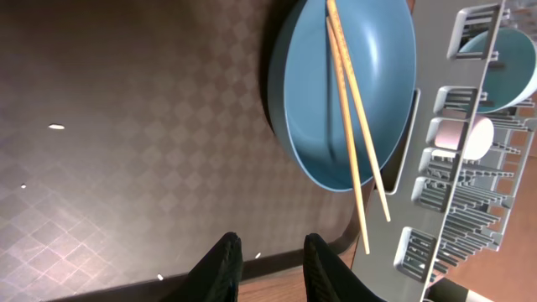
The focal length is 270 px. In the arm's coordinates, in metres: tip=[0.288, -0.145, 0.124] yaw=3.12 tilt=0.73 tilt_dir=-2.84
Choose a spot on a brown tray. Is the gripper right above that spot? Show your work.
Brown tray: pixel (164, 171)
Spot straight below the gripper: (149, 164)
Offset right in the picture ≈ 0.010 m
Offset up in the picture ≈ -0.007 m
Picture right, in the arm's axes = (cos(yaw), sin(yaw)) = (cos(3.12), sin(3.12)) = (-1.000, 0.022)
Picture up, in the arm's axes = (-sin(yaw), cos(yaw)) = (-0.022, -1.000)
Move = offset right · picture right + offset up · picture up = 0.010 · (-1.000, 0.022) + (-0.007) · (-0.022, -1.000) = (-0.010, 0.007) m
Goal = tip + move = (0.288, -0.145) + (-0.010, 0.007) = (0.278, -0.138) m
Length of the move = √((-0.010)² + 0.007²) = 0.012 m
Lined up (within 0.02 m)? 0.012 < 0.02, so yes
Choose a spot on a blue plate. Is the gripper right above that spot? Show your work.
Blue plate: pixel (304, 110)
Spot straight below the gripper: (149, 164)
Offset right in the picture ≈ 0.152 m
Offset up in the picture ≈ 0.030 m
Picture right, in the arm's axes = (cos(yaw), sin(yaw)) = (cos(3.12), sin(3.12)) = (-1.000, 0.022)
Picture up, in the arm's axes = (-sin(yaw), cos(yaw)) = (-0.022, -1.000)
Move = offset right · picture right + offset up · picture up = 0.152 · (-1.000, 0.022) + 0.030 · (-0.022, -1.000) = (-0.153, -0.027) m
Goal = tip + move = (0.288, -0.145) + (-0.153, -0.027) = (0.135, -0.172) m
Length of the move = √((-0.153)² + (-0.027)²) = 0.155 m
Lined up (within 0.02 m)? 0.155 ≥ 0.02, so no
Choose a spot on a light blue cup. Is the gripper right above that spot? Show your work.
Light blue cup: pixel (509, 85)
Spot straight below the gripper: (149, 164)
Offset right in the picture ≈ 0.432 m
Offset up in the picture ≈ 0.058 m
Picture right, in the arm's axes = (cos(yaw), sin(yaw)) = (cos(3.12), sin(3.12)) = (-1.000, 0.022)
Picture up, in the arm's axes = (-sin(yaw), cos(yaw)) = (-0.022, -1.000)
Move = offset right · picture right + offset up · picture up = 0.432 · (-1.000, 0.022) + 0.058 · (-0.022, -1.000) = (-0.433, -0.048) m
Goal = tip + move = (0.288, -0.145) + (-0.433, -0.048) = (-0.145, -0.193) m
Length of the move = √((-0.433)² + (-0.048)²) = 0.436 m
Lined up (within 0.02 m)? 0.436 ≥ 0.02, so no
